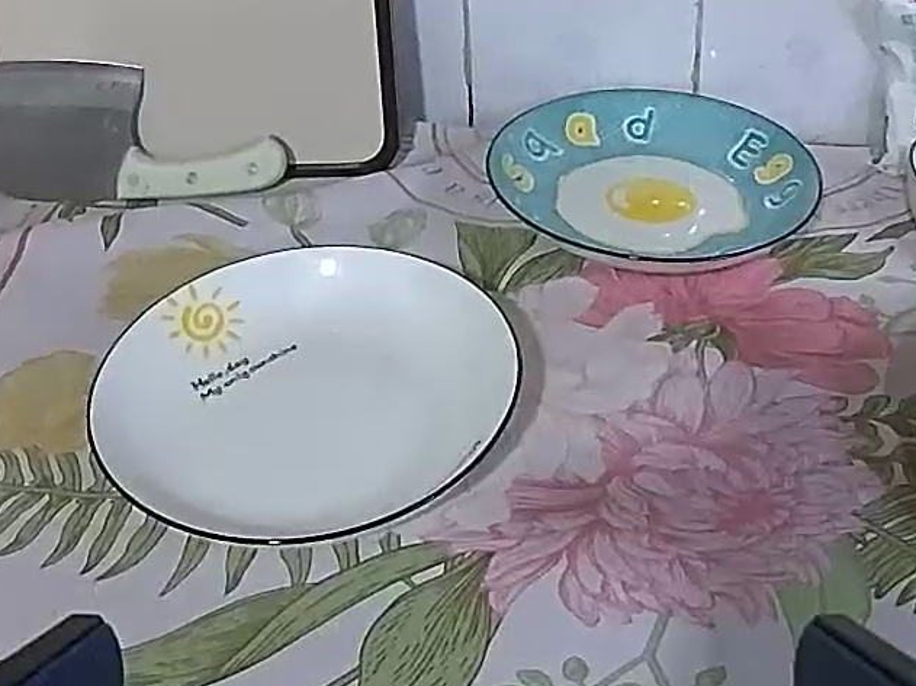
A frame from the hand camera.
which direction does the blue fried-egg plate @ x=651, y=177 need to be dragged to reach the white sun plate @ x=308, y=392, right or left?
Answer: Left
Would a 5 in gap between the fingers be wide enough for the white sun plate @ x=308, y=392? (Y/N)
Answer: N
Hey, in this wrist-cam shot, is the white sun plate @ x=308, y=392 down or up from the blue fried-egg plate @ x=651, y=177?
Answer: Down
